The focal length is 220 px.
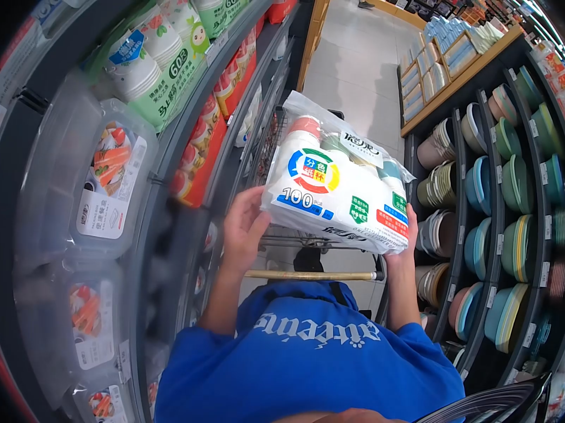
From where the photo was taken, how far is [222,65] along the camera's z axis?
0.38 meters

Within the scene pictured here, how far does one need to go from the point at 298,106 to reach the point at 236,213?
25.3 cm

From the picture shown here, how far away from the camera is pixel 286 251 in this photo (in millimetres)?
1615

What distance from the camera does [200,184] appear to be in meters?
0.58

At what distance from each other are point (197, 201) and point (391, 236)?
0.50 metres

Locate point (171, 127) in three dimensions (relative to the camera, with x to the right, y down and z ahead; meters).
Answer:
(-0.196, -0.148, 0.325)

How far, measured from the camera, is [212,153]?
22.97 inches

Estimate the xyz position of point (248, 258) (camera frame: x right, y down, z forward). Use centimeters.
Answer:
(-5.3, 7.3, 33.2)

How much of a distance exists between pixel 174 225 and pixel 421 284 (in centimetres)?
161.7

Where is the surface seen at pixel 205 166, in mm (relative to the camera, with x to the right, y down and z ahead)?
(-217, -127, 580)

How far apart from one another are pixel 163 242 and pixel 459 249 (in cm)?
148.9

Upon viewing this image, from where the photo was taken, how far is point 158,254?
58.9 centimetres

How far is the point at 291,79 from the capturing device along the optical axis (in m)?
1.51

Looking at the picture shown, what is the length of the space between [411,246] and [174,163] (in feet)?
1.62

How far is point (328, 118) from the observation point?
0.41 m

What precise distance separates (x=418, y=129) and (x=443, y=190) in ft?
2.25

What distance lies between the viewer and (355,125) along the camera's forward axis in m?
1.91

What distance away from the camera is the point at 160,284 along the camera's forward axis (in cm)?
57.7
